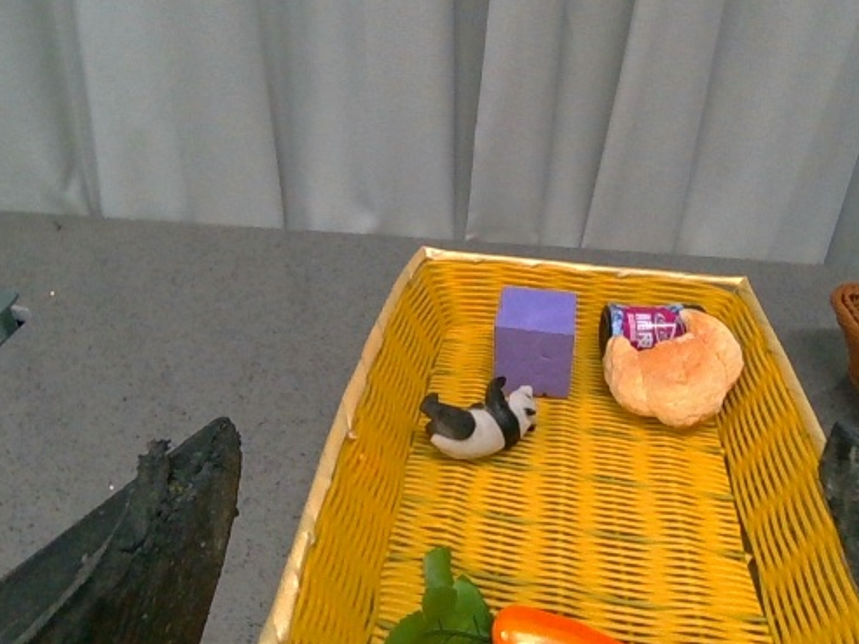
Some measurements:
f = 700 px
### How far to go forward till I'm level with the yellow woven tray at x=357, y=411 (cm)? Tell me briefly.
About 25.1 centimetres, forward only.

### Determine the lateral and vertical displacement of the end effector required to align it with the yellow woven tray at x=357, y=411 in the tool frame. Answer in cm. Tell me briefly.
It's 7.1 centimetres to the left and 18.8 centimetres down.

